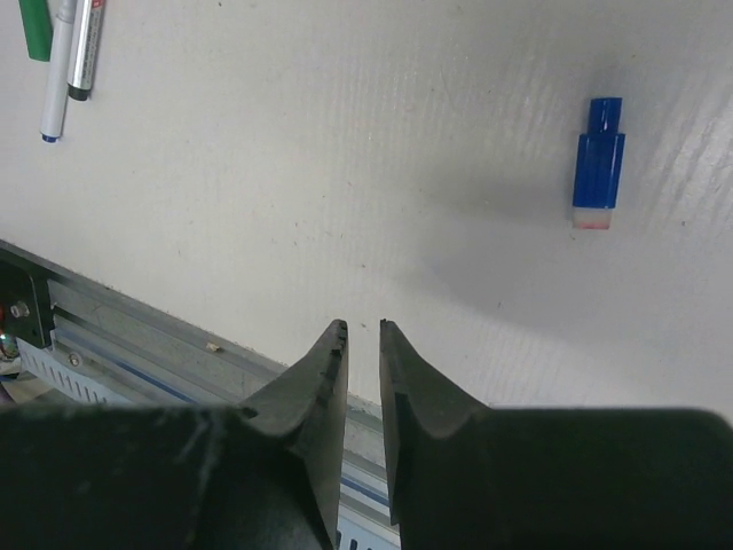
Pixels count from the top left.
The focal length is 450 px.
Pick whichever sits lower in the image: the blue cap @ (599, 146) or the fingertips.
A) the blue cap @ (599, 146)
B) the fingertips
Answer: B
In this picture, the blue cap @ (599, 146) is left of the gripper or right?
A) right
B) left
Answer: A
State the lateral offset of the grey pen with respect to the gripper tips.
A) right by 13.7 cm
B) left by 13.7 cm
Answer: B
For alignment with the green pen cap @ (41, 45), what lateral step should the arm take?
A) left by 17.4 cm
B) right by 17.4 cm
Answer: A
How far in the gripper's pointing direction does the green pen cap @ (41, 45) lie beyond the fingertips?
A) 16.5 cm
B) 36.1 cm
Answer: A
